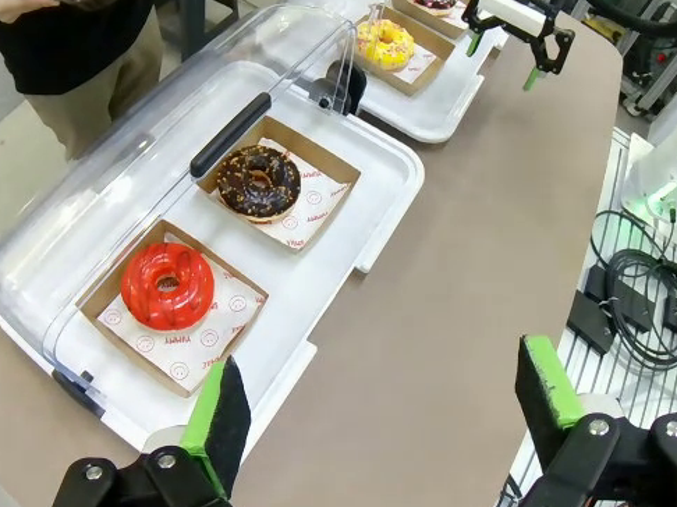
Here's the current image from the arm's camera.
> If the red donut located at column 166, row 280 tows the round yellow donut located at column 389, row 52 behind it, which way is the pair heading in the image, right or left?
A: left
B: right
A: left
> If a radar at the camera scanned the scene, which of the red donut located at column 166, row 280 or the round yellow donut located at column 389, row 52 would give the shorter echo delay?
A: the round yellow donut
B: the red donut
B: the red donut
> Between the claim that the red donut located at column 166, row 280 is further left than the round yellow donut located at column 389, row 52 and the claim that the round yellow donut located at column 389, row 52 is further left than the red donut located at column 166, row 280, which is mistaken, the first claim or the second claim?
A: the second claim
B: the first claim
A: the second claim
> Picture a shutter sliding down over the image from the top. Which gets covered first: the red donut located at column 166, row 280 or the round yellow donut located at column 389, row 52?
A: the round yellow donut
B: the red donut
A: the round yellow donut
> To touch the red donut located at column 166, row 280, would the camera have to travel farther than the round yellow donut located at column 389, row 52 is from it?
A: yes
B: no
B: no
